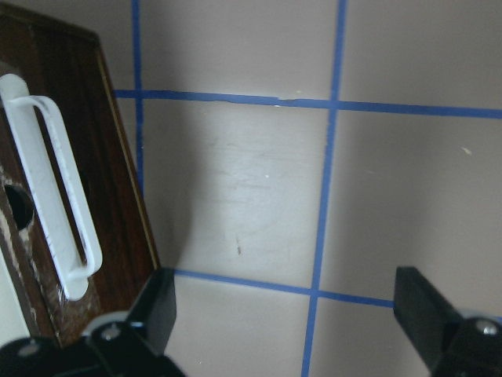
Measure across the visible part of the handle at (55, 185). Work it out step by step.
Real size ≈ 19.4 cm
Opposite edges: (22, 79), (87, 284)
Size in pixels = √((87 - 22)² + (284 - 79)²) = 215 px
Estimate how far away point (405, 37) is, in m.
0.389
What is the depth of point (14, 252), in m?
0.285
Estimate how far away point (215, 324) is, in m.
0.517
